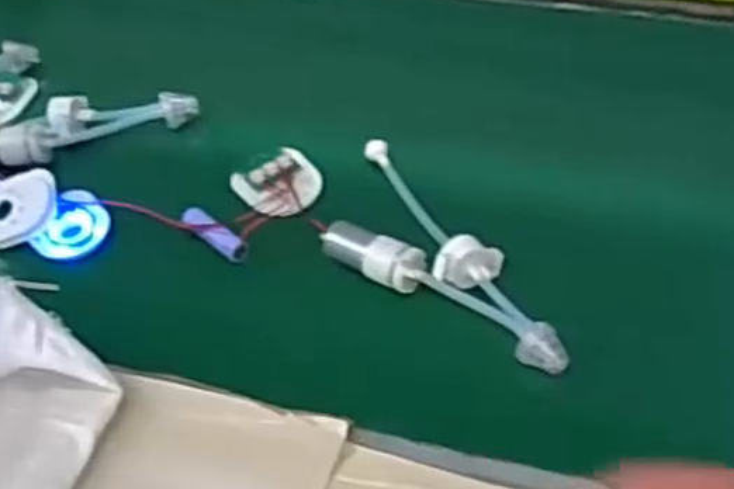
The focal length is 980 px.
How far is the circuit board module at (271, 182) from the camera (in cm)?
62.1
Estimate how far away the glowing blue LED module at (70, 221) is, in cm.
61.7
